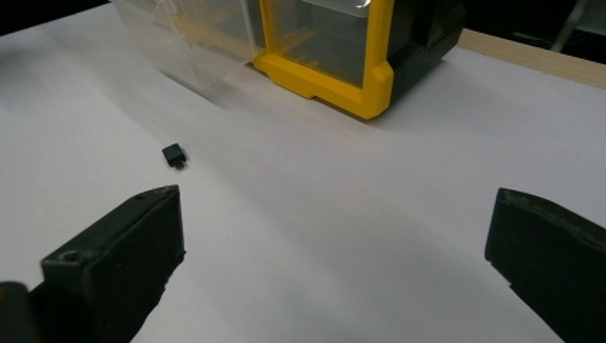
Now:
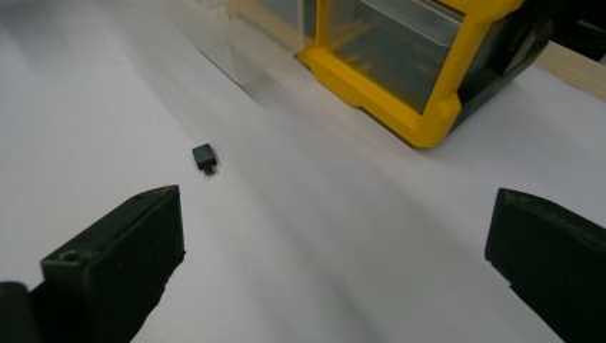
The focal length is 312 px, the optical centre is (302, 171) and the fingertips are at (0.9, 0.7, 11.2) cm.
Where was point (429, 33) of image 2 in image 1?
[349, 10]
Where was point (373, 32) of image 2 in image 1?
[317, 36]
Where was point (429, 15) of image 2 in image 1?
out of view
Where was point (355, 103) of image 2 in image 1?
[309, 95]
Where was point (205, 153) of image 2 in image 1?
[174, 151]
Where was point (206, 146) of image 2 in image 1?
[175, 146]
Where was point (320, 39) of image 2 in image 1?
[270, 46]
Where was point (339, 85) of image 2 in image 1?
[293, 81]
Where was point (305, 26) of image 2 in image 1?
[255, 38]
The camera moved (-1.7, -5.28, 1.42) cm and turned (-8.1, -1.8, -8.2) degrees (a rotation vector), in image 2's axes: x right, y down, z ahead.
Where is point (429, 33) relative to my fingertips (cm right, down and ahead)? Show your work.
In image 1: (349, 10)
Lens distortion: small
Corrected for the turn = (349, 10) rotated by (8.1, 1.8, 8.2) degrees = (392, -42)
Shift in y = -42 - 33 = -75 px
Pixels from centre = -42 - 171 = -213 px
Depth = (focal length × move down - pixels from centre × move ahead) / shift = (312 × (-5.28) - (-213) × 1.42) / (-75) = (-1647.36 - (-302.46)) / (-75) = -1344.9 / (-75) = 17.9 cm
Right of the camera = (x - centre x) × depth / focal length = (429 - 302) × 17.9 / 312 = 7.3 cm
Down from the camera = (y - centre y) × depth / focal length = (33 - 171) × 17.9 / 312 = -7.9 cm
From the fingertips = (right, down, depth) - fingertips = (7.3, -7.9, 17.9) - (0.9, 0.7, 11.2) = (6.4, -8.6, 6.7) cm
If I closed now, would that point be between the fingertips? no
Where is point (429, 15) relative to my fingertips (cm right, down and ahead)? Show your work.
In image 1: out of view, so can't triangulate
Depth ≈ 17.7 cm
Right of the camera ≈ 7.3 cm
Down from the camera ≈ -9.0 cm
From the fingertips = (right, down, depth) - fingertips = (7.3, -9.0, 17.7) - (0.9, 0.7, 11.2) = (6.4, -9.7, 6.5) cm
If I closed now, would that point be between the fingertips? no
